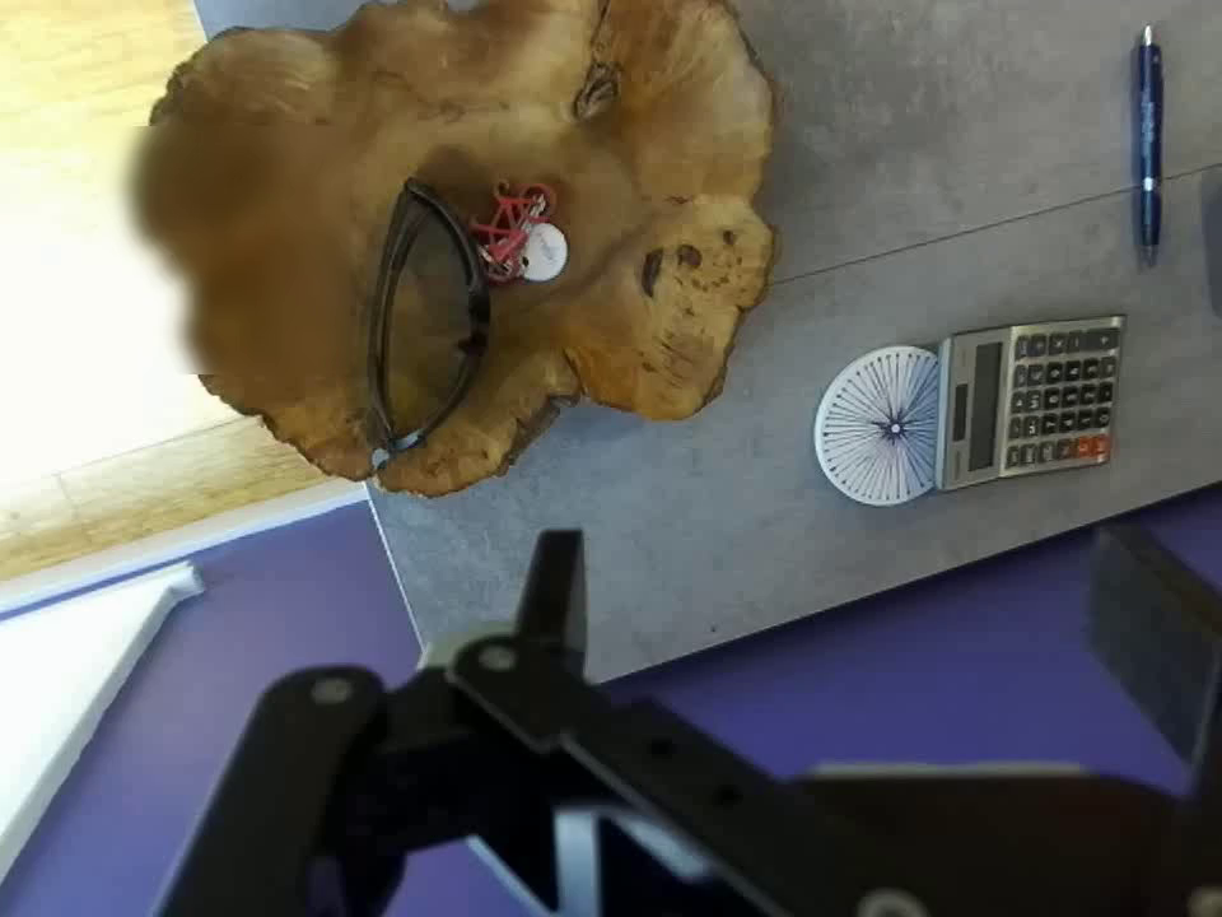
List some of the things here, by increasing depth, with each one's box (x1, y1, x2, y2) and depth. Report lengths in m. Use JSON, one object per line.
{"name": "black sunglasses", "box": [363, 178, 490, 470], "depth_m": 0.474}
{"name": "red keychain", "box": [470, 182, 561, 284], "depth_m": 0.493}
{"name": "blue pen", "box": [1135, 25, 1163, 266], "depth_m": 0.564}
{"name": "silver calculator", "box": [936, 316, 1124, 490], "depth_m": 0.593}

